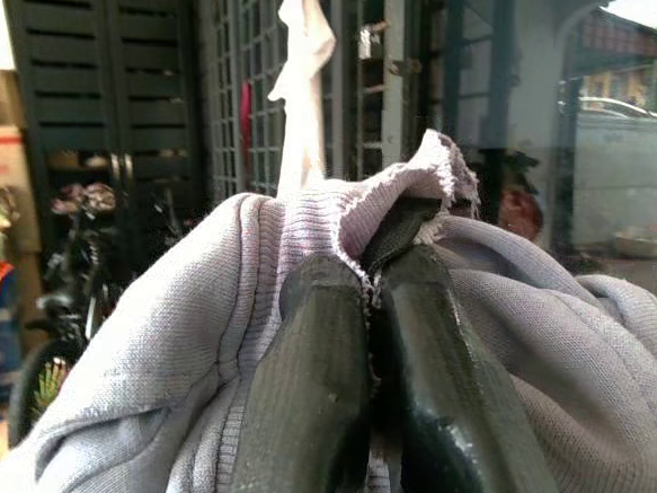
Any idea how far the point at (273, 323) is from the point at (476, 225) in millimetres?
around 51 millimetres
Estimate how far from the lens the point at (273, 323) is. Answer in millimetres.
around 98 millimetres
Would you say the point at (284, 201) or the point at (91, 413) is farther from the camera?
the point at (284, 201)
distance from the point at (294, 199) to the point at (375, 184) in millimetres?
around 20 millimetres
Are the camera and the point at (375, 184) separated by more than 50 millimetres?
yes
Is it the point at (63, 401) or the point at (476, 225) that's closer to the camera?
the point at (63, 401)
